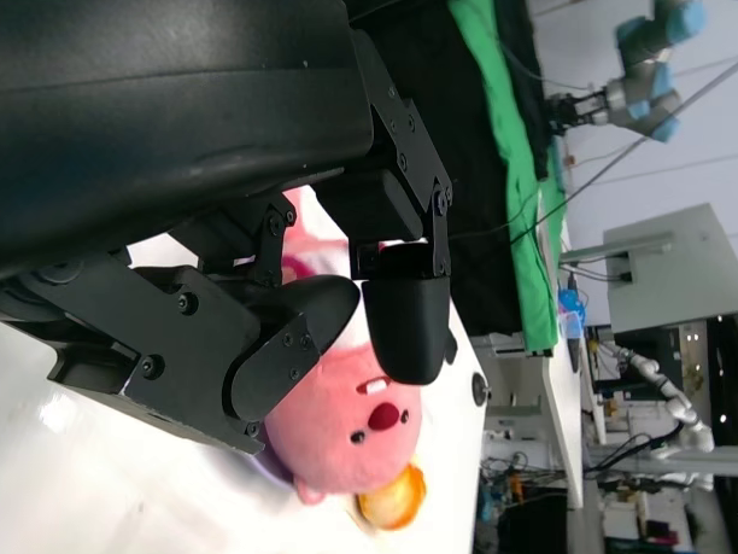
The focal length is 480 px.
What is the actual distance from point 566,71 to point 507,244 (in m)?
1.194

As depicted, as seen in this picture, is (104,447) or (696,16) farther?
(696,16)

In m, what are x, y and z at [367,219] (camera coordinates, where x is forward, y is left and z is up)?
(0.134, 0.000, 0.016)

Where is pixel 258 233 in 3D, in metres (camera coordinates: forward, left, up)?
(0.133, 0.030, 0.012)

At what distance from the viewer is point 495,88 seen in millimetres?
871

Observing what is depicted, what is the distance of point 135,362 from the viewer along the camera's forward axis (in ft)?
0.264

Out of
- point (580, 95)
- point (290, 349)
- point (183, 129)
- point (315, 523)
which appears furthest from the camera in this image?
point (580, 95)

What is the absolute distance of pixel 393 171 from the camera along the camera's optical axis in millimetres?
126

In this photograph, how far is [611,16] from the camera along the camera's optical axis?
1686mm

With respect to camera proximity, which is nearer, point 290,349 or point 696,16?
point 290,349

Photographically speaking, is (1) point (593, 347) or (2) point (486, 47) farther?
(1) point (593, 347)

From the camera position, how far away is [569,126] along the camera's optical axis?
4.215 ft

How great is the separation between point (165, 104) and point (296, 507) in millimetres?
374

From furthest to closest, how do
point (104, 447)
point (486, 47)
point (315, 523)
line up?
1. point (486, 47)
2. point (315, 523)
3. point (104, 447)

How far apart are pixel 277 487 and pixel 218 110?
34.8cm

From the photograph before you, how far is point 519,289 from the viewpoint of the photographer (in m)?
1.002

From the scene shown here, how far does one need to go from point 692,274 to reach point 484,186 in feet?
2.589

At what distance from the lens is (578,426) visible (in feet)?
4.653

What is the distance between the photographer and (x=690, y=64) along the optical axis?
5.503 ft

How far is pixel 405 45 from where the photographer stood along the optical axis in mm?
867

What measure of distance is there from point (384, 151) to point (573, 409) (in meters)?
1.463

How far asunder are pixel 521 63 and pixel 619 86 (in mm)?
287

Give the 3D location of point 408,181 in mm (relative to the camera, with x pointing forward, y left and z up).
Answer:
(129, -11, 26)
